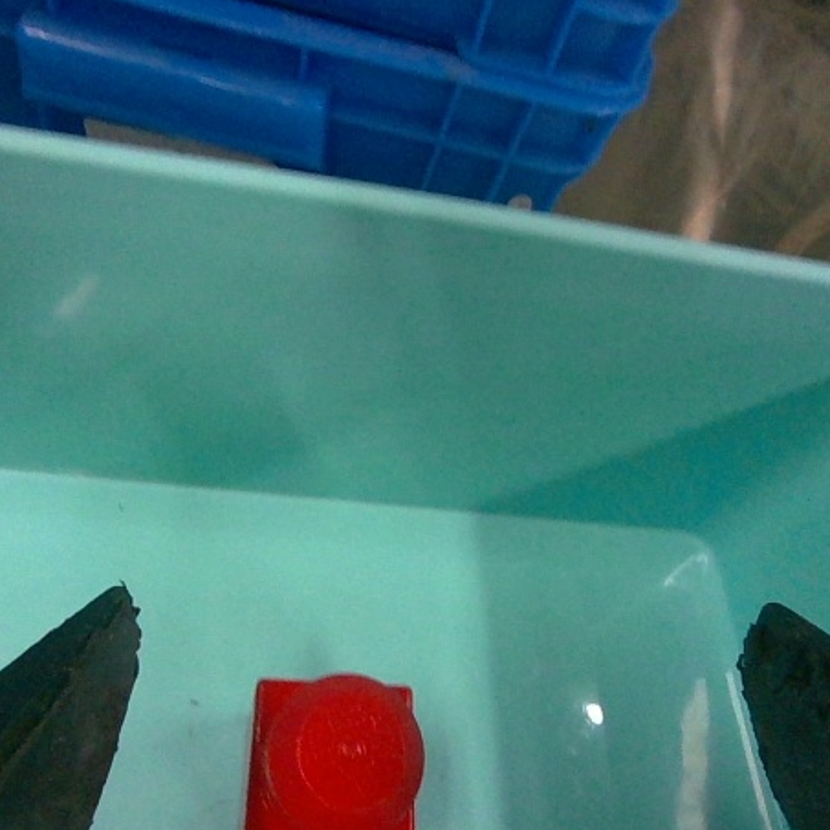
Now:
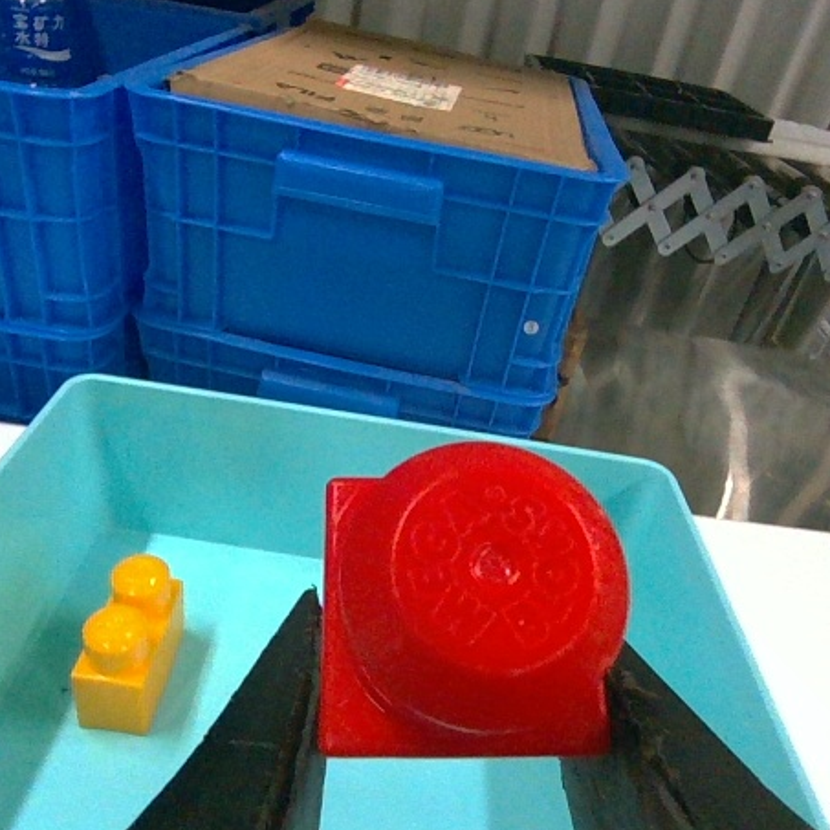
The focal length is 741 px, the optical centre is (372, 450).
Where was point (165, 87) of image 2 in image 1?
out of view
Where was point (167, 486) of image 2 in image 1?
out of view
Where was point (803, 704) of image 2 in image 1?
out of view
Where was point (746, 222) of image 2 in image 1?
out of view
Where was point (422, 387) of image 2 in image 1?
[378, 65]
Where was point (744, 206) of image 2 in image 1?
out of view
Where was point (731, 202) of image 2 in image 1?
out of view
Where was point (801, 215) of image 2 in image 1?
out of view
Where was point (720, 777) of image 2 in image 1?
on the gripper
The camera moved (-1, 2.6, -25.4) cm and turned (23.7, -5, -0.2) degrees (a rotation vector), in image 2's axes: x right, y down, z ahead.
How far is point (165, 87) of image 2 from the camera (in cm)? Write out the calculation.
In image 1: out of view, so can't triangulate
Depth by eye: about 47.6 cm
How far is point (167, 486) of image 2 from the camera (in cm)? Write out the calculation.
In image 1: out of view, so can't triangulate
Depth by eye: about 40.8 cm
